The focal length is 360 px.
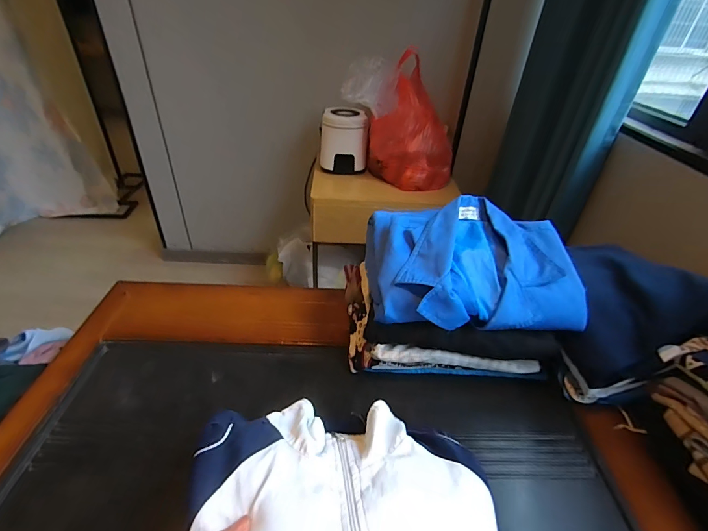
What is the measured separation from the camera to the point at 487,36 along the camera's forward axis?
1.298 m

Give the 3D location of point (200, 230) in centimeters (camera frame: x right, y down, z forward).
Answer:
(-86.1, -19.8, 202.9)

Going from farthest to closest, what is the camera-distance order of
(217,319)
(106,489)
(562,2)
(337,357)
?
(562,2), (217,319), (337,357), (106,489)

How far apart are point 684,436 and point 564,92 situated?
37.04 inches

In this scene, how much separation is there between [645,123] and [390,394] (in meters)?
0.998

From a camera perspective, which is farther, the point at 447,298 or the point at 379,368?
the point at 379,368

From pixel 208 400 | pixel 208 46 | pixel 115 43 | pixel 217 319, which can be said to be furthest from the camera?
pixel 208 46

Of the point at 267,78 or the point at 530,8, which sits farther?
the point at 267,78

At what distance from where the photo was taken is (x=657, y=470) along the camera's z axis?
1.693ft

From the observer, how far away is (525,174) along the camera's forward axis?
4.102ft

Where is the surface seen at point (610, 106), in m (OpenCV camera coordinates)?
(0.648, -0.402, 0.916)

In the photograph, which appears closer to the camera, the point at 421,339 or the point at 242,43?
the point at 421,339

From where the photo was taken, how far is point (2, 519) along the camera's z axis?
16.67 inches

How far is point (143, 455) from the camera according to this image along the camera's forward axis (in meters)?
0.499

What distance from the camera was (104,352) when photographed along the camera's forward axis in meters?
0.642

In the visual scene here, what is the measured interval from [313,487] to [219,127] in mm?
1814

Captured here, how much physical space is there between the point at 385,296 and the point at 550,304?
0.237 meters

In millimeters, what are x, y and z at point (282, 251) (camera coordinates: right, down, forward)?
(-318, -62, 1605)

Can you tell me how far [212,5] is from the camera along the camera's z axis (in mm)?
1558

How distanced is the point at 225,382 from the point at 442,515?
391mm

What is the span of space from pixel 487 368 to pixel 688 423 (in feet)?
0.864

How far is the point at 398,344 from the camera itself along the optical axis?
1.912 feet

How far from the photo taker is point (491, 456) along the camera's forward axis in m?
0.539
